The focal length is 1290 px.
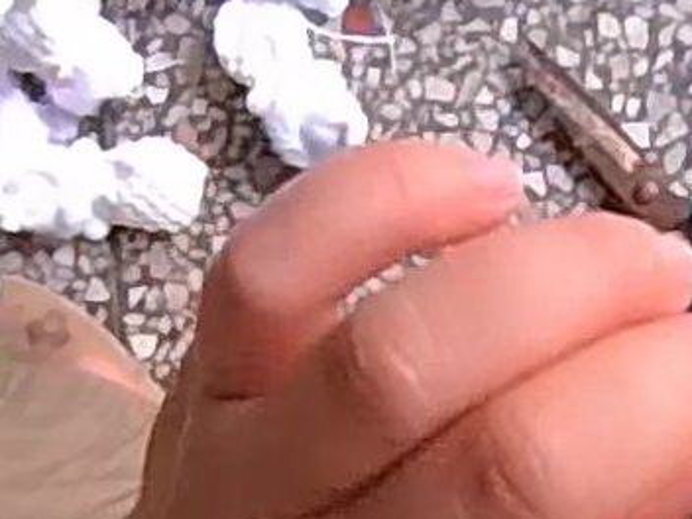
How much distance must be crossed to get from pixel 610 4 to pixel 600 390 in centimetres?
47.8

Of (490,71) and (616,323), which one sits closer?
(616,323)

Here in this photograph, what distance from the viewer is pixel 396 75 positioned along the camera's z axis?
0.598m

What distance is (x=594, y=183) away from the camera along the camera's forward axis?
1.902 ft

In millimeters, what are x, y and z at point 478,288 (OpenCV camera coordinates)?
(14, 3, 137)

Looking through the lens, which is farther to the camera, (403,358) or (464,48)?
(464,48)

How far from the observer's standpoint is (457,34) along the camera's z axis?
0.594 metres

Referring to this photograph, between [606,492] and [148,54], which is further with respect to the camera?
[148,54]

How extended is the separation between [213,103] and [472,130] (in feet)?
0.405

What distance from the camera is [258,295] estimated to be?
15.3 centimetres

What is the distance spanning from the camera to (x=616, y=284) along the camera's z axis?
144 millimetres

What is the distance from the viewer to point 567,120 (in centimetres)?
57.4

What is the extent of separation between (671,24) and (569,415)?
48.3 cm

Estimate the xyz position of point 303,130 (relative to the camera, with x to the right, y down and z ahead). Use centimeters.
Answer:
(-1.8, -5.7, 56.8)

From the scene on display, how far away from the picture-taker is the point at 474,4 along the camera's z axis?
59.4 centimetres

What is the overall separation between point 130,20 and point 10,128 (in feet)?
0.255

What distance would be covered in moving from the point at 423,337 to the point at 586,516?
0.025 metres

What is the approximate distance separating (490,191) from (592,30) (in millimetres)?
446

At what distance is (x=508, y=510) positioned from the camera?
132 mm

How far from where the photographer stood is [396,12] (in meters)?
0.597

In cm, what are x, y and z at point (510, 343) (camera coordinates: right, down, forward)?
(1.8, 0.9, 13.7)
